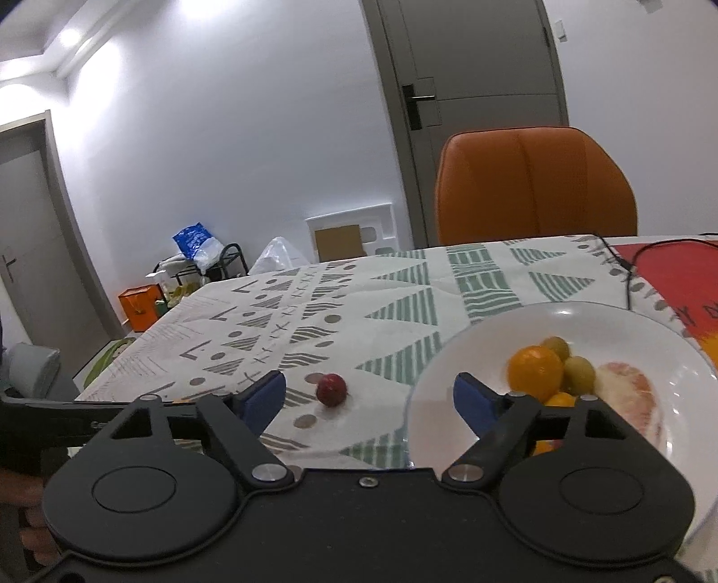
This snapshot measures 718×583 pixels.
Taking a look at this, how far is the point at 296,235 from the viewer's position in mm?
1834

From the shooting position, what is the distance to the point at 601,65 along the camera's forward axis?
80.7 cm

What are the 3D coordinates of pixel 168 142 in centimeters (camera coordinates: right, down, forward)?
(-125.0, -95.9, 165.7)

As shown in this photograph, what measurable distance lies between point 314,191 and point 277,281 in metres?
1.315

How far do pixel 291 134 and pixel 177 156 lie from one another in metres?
0.787

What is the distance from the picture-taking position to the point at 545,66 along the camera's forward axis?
1185mm

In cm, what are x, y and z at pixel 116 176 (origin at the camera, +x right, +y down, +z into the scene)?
(-182.8, -86.7, 180.1)

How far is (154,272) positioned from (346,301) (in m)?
2.081

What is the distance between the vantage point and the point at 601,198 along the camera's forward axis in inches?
23.34

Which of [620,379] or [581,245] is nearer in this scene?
[620,379]

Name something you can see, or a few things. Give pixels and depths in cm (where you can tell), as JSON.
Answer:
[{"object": "white plate", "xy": [448, 381]}, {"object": "black cable", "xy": [628, 265]}, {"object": "peeled pomelo segment", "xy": [624, 395], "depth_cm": 16.1}, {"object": "red cloth", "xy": [673, 268]}]

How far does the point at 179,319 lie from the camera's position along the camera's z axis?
46.9cm

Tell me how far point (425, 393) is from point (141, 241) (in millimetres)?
2533

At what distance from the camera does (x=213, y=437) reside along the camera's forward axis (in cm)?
6.9

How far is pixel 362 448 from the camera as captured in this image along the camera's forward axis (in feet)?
0.683

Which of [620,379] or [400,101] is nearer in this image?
[620,379]

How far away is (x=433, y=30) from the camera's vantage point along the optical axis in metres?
1.209
